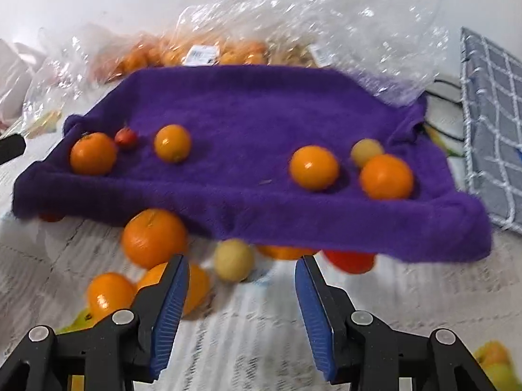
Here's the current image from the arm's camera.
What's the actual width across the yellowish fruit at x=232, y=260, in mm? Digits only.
23
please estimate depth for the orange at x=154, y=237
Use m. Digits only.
0.163
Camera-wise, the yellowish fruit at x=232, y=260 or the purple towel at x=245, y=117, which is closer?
yellowish fruit
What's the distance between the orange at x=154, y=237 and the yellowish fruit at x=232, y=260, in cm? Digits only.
4.7
